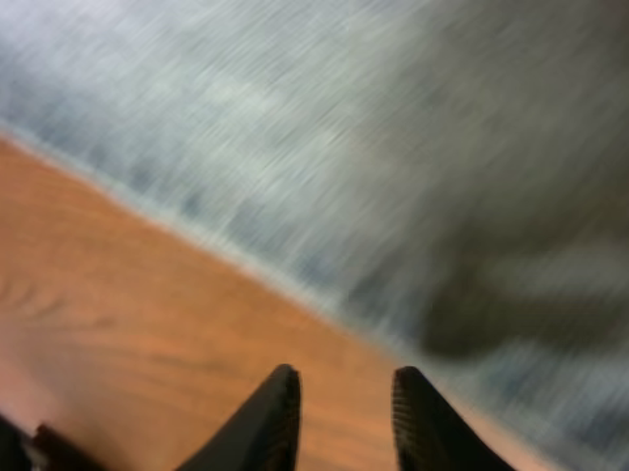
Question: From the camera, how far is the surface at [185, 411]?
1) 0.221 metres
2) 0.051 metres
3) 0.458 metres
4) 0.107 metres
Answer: 1

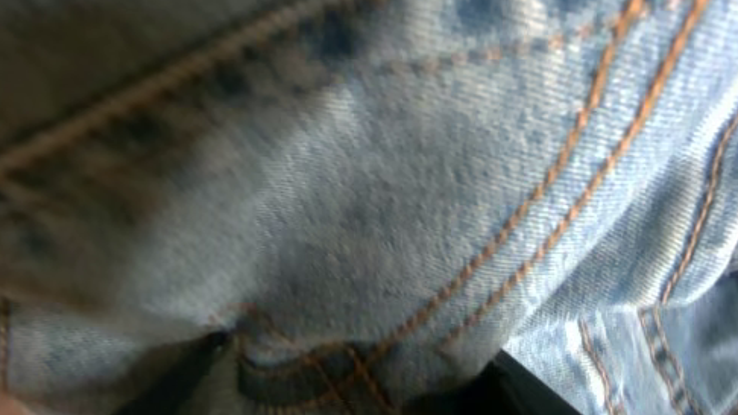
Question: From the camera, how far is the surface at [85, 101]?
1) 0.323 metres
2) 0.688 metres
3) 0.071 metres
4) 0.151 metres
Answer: 3

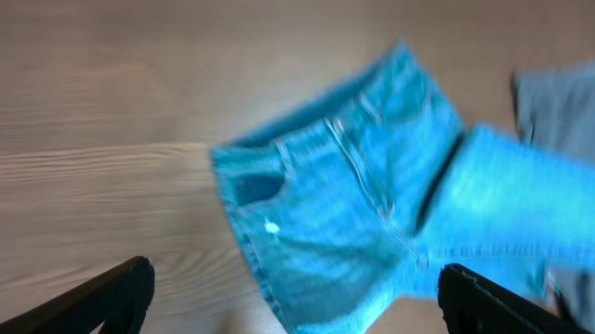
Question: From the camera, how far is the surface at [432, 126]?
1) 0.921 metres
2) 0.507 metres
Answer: 2

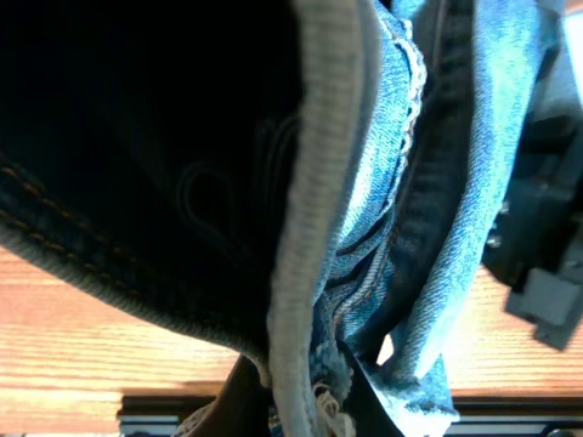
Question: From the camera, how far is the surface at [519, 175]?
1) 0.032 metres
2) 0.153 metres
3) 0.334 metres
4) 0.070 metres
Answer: 2

